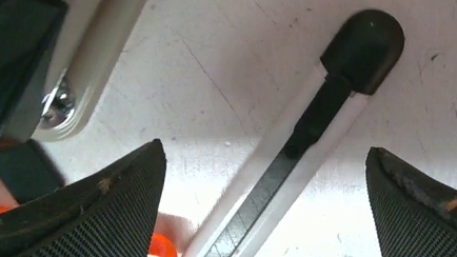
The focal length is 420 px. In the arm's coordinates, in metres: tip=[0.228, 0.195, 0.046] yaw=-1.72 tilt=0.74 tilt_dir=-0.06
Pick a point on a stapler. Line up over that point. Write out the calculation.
Stapler: pixel (22, 75)
Where the gripper would land: (274, 132)
Error right in the image: about -0.080 m
Error up in the image: about 0.027 m
Image right, in the arm's axes = (cos(yaw), sin(yaw)) = (cos(-1.72), sin(-1.72)) = (-0.149, -0.989)
Image up, in the arm's axes = (-sin(yaw), cos(yaw)) = (0.989, -0.149)
Move = error right * image right + error up * image up = -0.080 * (-0.149, -0.989) + 0.027 * (0.989, -0.149) = (0.039, 0.075) m
New position = tip + move = (0.228, 0.195) + (0.039, 0.075) = (0.267, 0.270) m
Length of the move = sqrt(0.039^2 + 0.075^2) = 0.085 m
Lined up before the move (within 0.02 m)? 0.085 >= 0.02, so no
